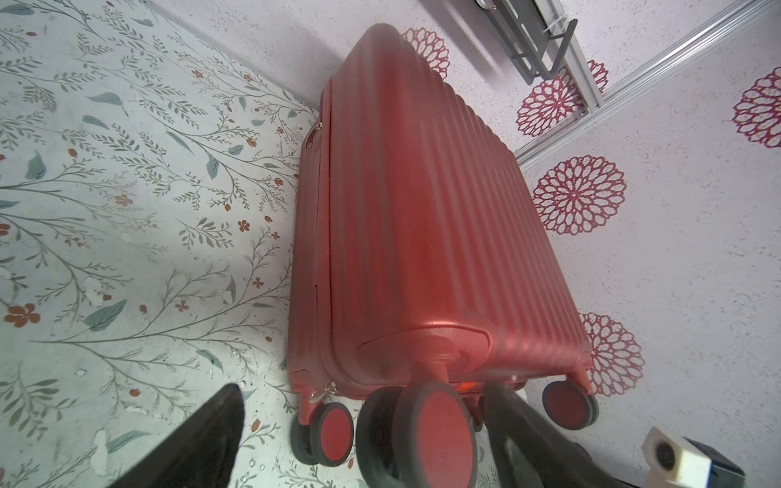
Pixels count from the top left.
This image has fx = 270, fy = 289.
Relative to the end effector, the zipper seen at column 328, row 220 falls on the left.
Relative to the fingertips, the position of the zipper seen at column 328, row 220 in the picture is higher.
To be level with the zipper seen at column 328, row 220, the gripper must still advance 19.3 centimeters.
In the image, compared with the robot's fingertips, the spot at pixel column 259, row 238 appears higher.
